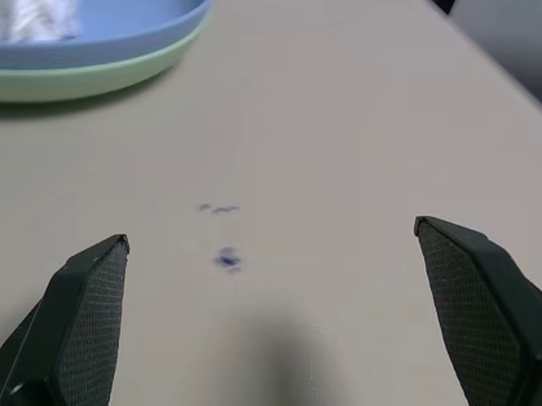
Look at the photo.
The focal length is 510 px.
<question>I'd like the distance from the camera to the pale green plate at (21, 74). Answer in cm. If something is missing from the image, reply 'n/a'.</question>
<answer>18.6 cm.</answer>
